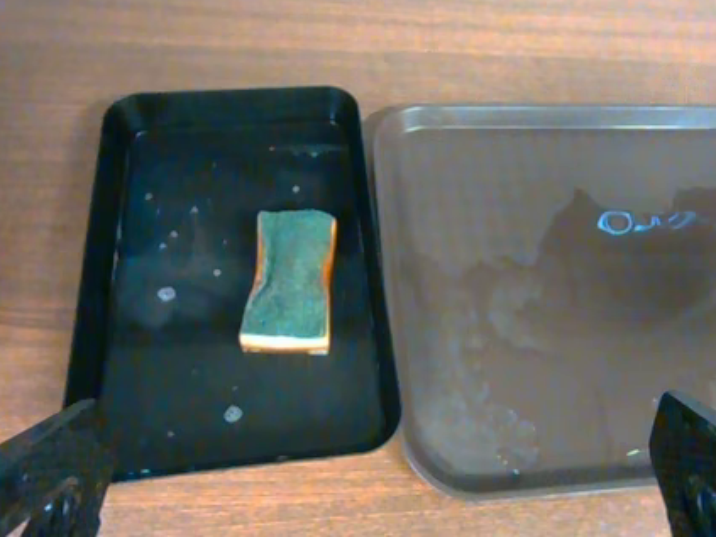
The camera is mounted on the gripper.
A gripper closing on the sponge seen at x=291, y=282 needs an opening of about 5 centimetres.
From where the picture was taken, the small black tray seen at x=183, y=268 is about 38 centimetres away.
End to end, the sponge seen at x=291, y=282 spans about 10 centimetres.
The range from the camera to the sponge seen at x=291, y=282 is 35 centimetres.
